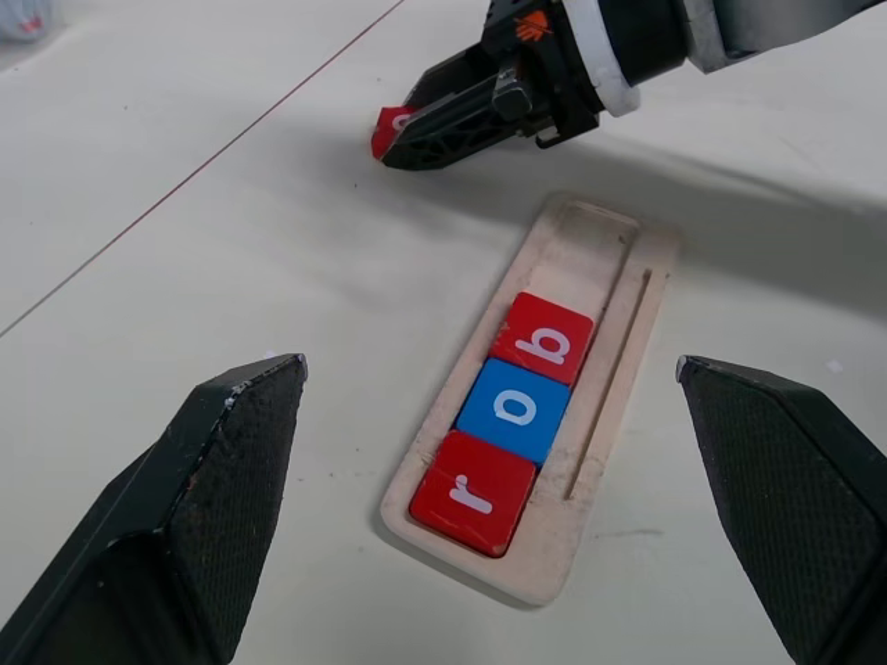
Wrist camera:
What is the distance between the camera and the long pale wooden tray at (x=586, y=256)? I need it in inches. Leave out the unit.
9.0

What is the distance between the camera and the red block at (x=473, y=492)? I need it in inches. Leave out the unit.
6.6

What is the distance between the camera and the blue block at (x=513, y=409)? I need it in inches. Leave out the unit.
7.2

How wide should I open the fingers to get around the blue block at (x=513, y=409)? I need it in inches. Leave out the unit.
1.2

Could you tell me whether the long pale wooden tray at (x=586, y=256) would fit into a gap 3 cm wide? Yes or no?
no

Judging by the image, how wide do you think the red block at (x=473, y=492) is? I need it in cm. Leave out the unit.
3.0

